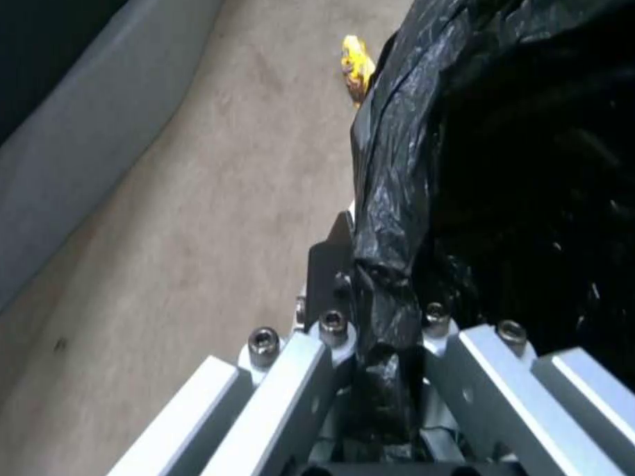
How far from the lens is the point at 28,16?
0.468m

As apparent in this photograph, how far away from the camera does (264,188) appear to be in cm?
63.8

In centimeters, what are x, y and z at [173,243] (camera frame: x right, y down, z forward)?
(-25.7, 0.7, 60.3)

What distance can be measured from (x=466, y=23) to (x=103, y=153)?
687 millimetres

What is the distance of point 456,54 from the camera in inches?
4.68

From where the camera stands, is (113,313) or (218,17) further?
(218,17)

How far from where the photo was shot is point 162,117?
2.447 feet

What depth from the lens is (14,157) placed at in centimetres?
49.1

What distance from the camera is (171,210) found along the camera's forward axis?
25.20 inches

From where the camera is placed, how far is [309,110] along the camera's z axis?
2.401 feet

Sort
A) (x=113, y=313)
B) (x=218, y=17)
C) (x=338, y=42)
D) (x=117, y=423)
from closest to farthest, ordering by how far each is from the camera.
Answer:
(x=117, y=423), (x=113, y=313), (x=338, y=42), (x=218, y=17)

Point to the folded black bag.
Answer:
(399, 196)

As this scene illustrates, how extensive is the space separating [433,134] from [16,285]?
723 millimetres

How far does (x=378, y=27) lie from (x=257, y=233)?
53.8 centimetres

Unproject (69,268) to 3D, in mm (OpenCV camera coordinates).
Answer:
(-445, 41, 602)

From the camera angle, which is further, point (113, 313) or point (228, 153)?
point (228, 153)

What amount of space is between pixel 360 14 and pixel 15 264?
2.780 feet

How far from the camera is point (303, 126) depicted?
709 millimetres
